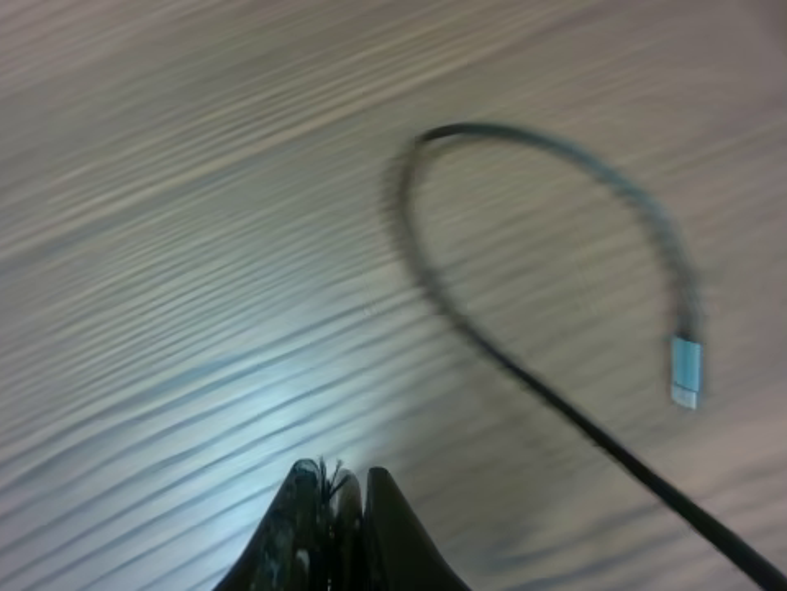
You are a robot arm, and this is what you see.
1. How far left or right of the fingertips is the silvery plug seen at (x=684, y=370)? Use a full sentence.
Seen from the wrist camera, the silvery plug seen at (x=684, y=370) is offset from the fingertips by 14.5 cm right.
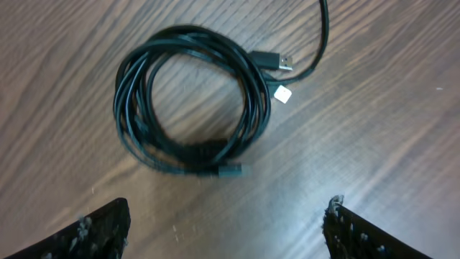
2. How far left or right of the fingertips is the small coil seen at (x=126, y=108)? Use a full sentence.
Seen from the wrist camera, the small coil seen at (x=126, y=108) is offset from the fingertips by 9.1 cm left.
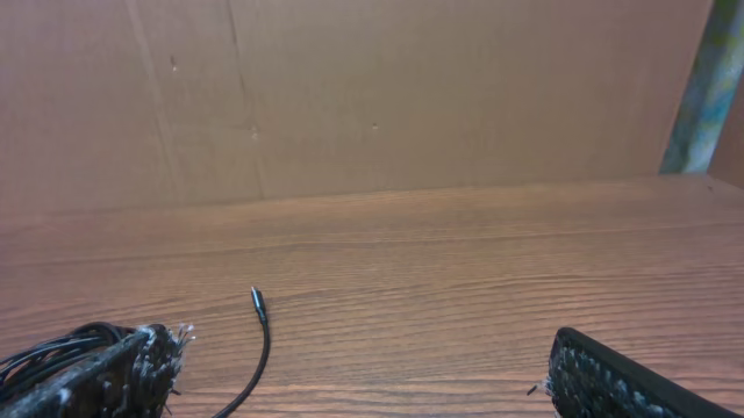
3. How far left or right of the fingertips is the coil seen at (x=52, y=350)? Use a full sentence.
Seen from the wrist camera, the coil seen at (x=52, y=350) is offset from the fingertips by 28.0 cm left.
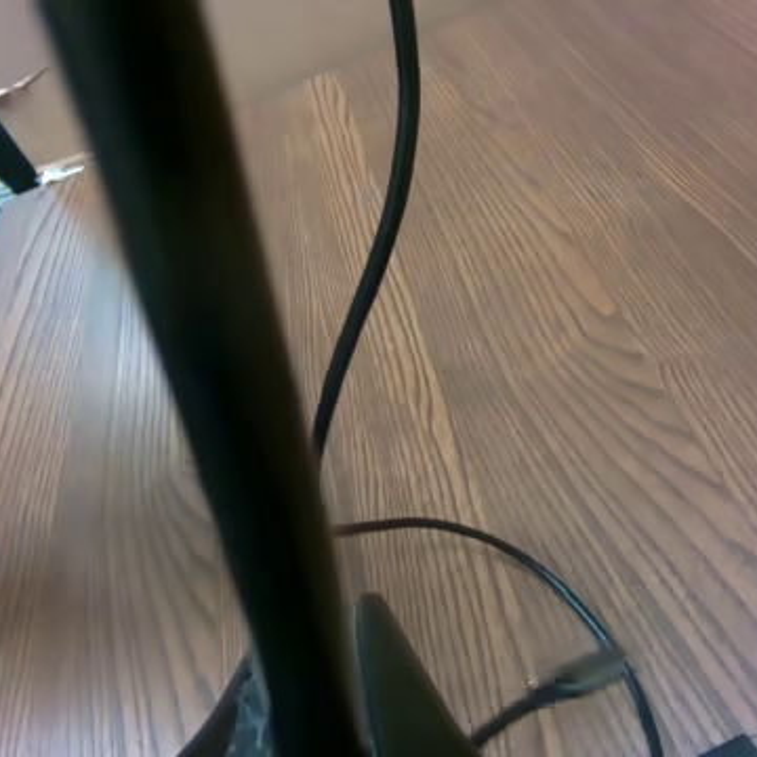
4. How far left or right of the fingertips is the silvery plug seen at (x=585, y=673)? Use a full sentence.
Seen from the wrist camera, the silvery plug seen at (x=585, y=673) is offset from the fingertips by 10.9 cm right.
